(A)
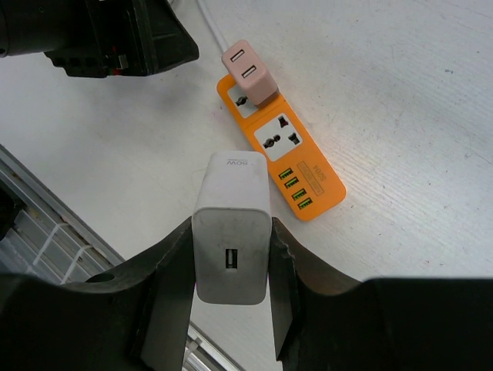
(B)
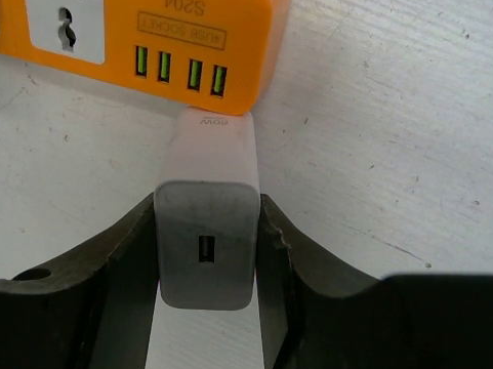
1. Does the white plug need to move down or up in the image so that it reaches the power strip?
Up
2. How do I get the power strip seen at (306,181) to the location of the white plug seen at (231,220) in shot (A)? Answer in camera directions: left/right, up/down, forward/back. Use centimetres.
Left by 5.8 cm, down by 2.0 cm and back by 14.6 cm
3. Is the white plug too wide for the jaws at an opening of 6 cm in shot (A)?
No
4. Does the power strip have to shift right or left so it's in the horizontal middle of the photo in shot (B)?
Right
